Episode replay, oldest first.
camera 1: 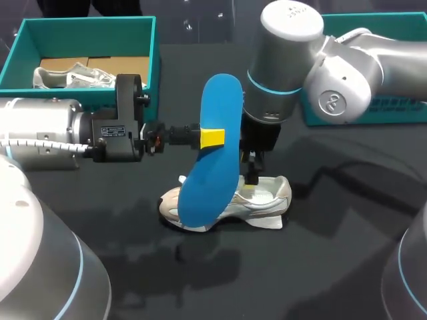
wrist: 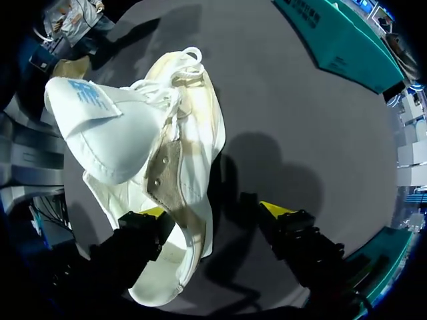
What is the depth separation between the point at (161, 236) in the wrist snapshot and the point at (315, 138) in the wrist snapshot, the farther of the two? 97 millimetres.
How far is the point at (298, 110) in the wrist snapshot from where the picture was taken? 183 millimetres.
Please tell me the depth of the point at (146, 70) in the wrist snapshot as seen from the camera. 210 millimetres.
